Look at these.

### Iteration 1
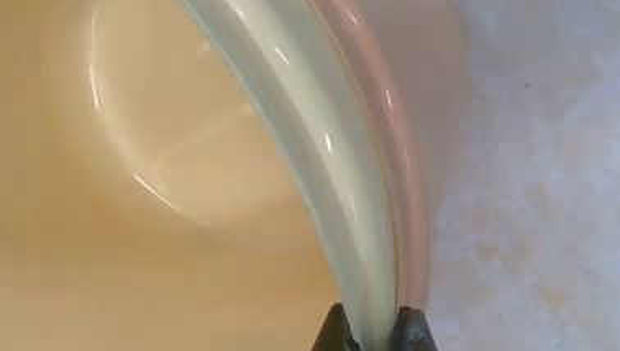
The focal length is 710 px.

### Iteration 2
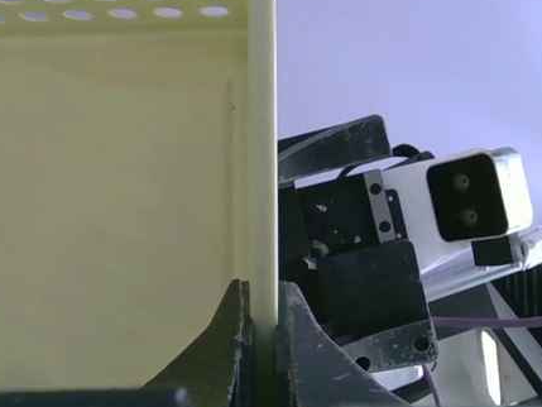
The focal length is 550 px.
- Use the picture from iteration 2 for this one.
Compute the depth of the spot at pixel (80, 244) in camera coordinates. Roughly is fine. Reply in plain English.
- The spot at pixel (80, 244) sits 20 cm from the camera.
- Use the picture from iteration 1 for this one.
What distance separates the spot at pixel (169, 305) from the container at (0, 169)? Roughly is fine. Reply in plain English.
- Straight-line distance, the spot at pixel (169, 305) to the container at (0, 169): 8 cm.
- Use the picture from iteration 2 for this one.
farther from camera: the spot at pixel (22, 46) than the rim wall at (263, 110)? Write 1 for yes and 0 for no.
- 1
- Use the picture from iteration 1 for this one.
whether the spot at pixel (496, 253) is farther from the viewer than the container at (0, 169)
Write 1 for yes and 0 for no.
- 1
